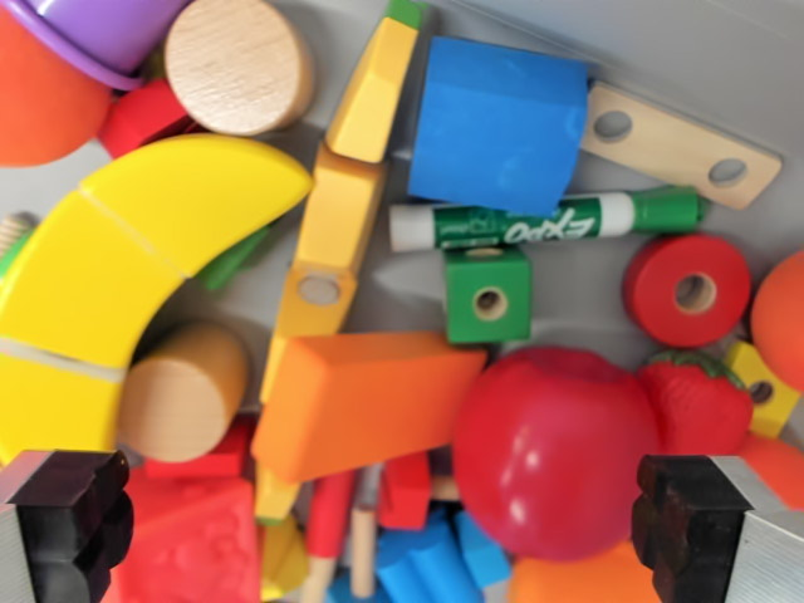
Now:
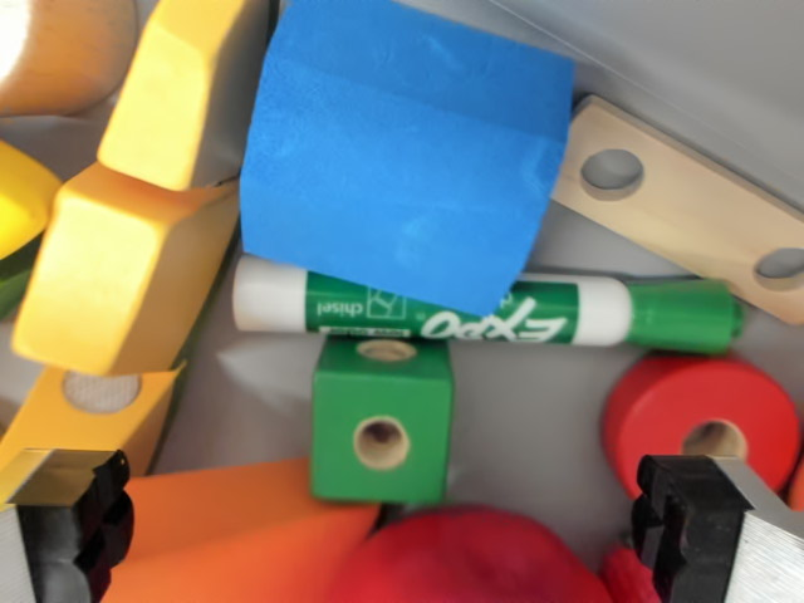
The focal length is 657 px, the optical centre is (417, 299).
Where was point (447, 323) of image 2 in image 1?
[521, 230]
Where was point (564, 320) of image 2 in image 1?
[593, 220]
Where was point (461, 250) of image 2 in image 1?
[535, 174]
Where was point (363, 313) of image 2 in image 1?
[468, 230]
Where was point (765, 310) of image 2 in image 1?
[718, 203]
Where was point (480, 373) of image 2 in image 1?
[541, 266]
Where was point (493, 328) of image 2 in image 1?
[549, 230]
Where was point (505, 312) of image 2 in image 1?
[556, 219]
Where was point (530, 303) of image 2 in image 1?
[571, 211]
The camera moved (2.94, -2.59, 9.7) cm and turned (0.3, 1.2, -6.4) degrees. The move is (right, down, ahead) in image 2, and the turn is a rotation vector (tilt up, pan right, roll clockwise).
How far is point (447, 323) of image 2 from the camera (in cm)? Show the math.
Same point in image 1: (521, 230)
Lens distortion: small
Corrected for the turn = (521, 230) rotated by (-0.3, -1.2, 6.4) degrees = (514, 245)
Parallax in y = 245 - 323 = -78 px
Pixels from centre = 245 - 299 = -54 px
Depth = (focal length * move down - pixels from centre * move ahead) / parallax = (657 * (-2.59) - (-54) * 9.7) / (-78) = (-1701.63 - (-523.8)) / (-78) = -1177.83 / (-78) = 15.1 cm
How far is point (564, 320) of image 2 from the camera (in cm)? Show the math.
Same point in image 1: (593, 220)
Lens distortion: small
Corrected for the turn = (593, 220) rotated by (-0.3, -1.2, 6.4) degrees = (586, 243)
Parallax in y = 243 - 320 = -77 px
Pixels from centre = 243 - 299 = -56 px
Depth = (focal length * move down - pixels from centre * move ahead) / parallax = (657 * (-2.59) - (-56) * 9.7) / (-77) = (-1701.63 - (-543.2)) / (-77) = -1158.43 / (-77) = 15.0 cm
